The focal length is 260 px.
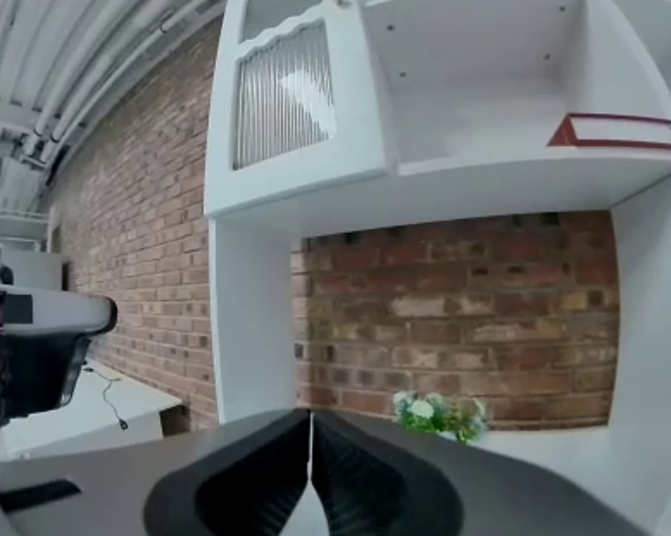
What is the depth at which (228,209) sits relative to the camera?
37.8cm

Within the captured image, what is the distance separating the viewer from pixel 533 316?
0.473 meters

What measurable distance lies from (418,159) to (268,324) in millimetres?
467

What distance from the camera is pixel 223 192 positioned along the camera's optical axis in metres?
0.380

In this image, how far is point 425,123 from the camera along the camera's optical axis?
0.519 metres

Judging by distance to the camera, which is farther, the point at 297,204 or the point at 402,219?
the point at 402,219

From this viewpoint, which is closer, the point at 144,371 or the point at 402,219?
the point at 402,219

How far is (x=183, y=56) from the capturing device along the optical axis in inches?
40.15

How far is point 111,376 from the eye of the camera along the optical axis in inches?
37.48

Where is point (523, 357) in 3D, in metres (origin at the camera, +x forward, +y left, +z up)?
(0.472, -0.399, -0.182)

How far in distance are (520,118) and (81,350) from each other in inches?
29.59

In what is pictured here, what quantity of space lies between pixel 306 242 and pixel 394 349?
34.6 cm

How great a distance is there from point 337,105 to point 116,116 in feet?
6.357

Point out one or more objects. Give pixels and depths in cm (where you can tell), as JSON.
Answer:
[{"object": "white cabinet door", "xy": [288, 81], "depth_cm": 35.7}, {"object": "red book", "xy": [616, 130]}]

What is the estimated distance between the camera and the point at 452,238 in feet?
1.793

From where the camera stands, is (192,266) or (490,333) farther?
(192,266)

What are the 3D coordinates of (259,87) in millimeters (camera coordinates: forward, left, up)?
(380, 121, 307)

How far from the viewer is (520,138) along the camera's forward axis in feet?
1.467
